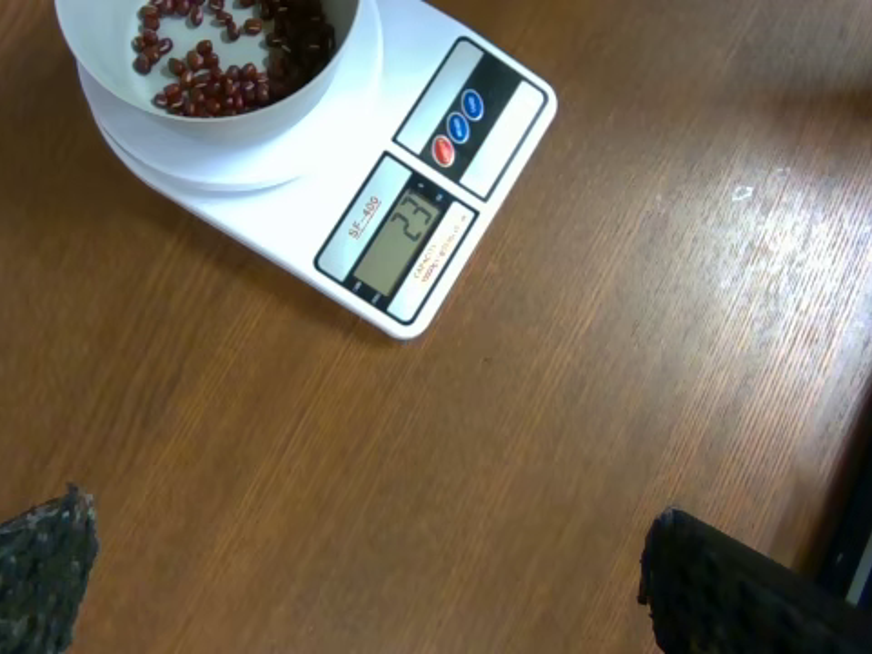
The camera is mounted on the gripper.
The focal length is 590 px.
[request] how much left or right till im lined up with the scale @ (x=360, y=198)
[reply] Left: 0.9 cm.
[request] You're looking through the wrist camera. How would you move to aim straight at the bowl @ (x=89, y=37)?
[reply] Left: 11.7 cm / up: 7.4 cm.
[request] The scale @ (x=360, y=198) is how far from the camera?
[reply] 28.4 cm.
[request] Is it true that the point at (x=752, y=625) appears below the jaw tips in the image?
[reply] Yes.
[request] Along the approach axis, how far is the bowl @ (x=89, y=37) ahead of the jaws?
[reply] 19.3 cm.
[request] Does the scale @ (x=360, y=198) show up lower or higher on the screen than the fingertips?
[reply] Higher.
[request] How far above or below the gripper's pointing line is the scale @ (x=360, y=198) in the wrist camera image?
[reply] Up: 0.3 cm.
